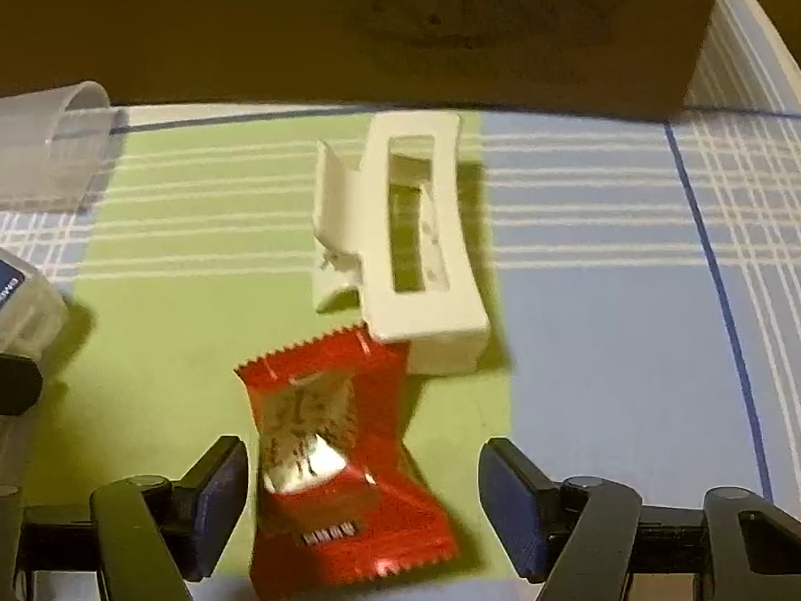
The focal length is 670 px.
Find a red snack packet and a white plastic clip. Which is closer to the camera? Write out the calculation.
Red snack packet: at (342, 514), depth ~ 14.4 cm
White plastic clip: at (441, 316), depth ~ 17.2 cm
Comparison: 14.4 < 17.2
Answer: red snack packet
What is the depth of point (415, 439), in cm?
18.2
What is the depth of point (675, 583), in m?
0.144
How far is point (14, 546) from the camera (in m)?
0.071
